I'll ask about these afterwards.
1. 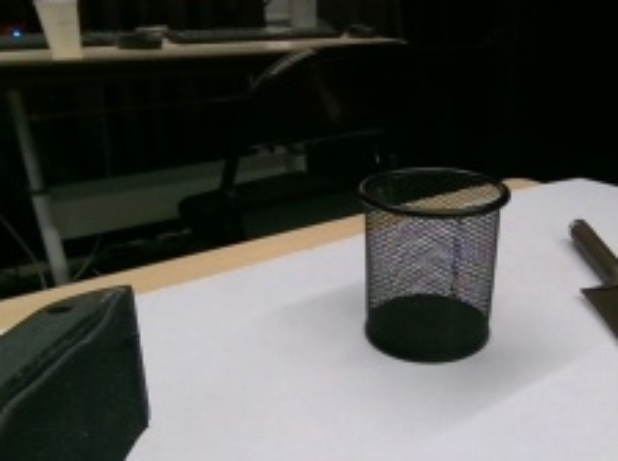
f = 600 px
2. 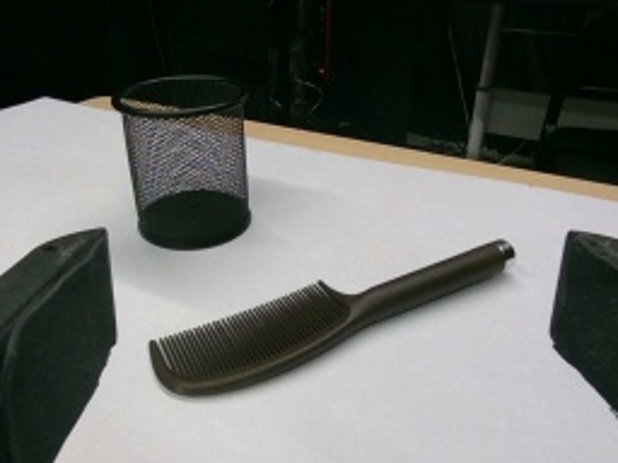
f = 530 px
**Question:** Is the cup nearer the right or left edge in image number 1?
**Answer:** Right

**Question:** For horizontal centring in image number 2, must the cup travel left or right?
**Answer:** Right

